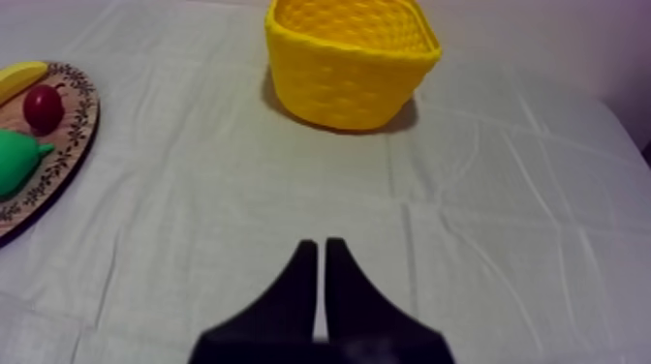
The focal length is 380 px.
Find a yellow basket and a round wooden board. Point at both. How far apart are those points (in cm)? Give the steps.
Yellow basket: at (356, 48), depth ≈ 31.2 cm
Round wooden board: at (71, 137), depth ≈ 30.8 cm
Difference in the image plane ≈ 29.2 cm
Depth difference = 31.2 - 30.8 = 0.4 cm
Distance = sqrt(difference in the image plane^2 + depth difference^2) = sqrt(29.2^2 + 0.4^2) = 29.2 cm
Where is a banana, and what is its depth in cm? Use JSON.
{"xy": [23, 73], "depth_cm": 33.1}
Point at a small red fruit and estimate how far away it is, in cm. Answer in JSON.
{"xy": [44, 111], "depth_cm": 29.6}
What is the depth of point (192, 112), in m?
0.376
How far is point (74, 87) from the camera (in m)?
0.356
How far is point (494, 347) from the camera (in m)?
0.264
